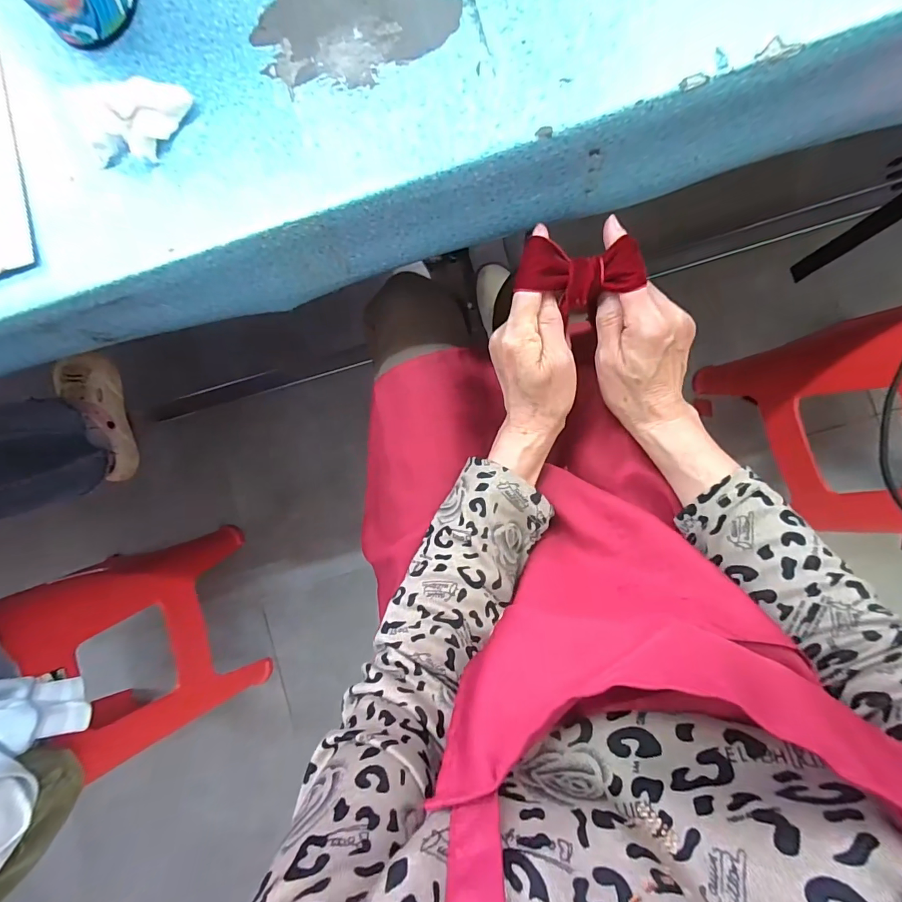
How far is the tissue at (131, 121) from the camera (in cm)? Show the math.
Endpoints: (70, 100), (194, 100)
True size ≈ 7.6 cm
Apparent size = 194 - 70 = 124 px
Focal length ≈ 430 px
Distance = focal length · true size / apparent size = 430 · 7.6 / 124 = 26.4 cm
